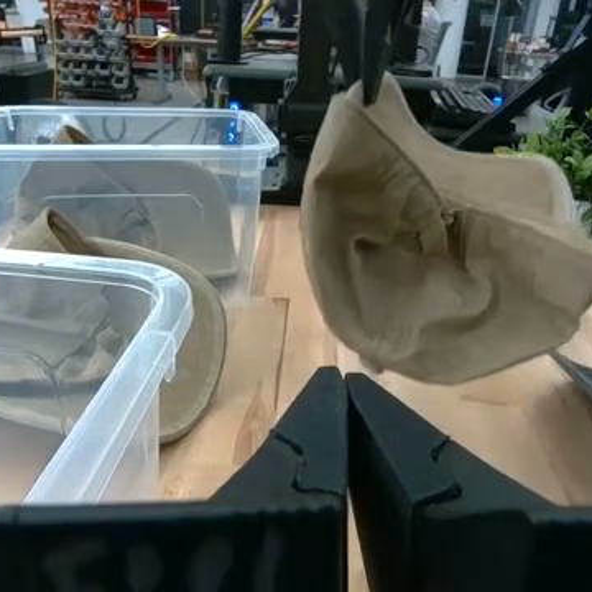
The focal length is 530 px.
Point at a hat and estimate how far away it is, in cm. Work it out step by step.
Position in the image: (152, 204)
Opposite edges: (30, 171), (230, 229)
Apparent size = √((230 − 30)² + (229 − 171)²) = 208 px
Actual size ≈ 15.9 cm
Depth = focal length × actual size ÷ apparent size = 530 × 15.9 ÷ 208 = 40.5 cm
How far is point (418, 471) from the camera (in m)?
0.07
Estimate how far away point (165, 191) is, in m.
0.43
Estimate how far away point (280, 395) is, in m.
0.39
